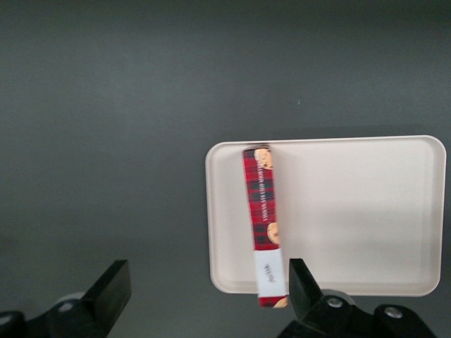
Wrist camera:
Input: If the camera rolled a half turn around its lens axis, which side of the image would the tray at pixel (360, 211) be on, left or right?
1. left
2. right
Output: 1
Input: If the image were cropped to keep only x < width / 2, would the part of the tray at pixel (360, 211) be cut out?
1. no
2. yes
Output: 2
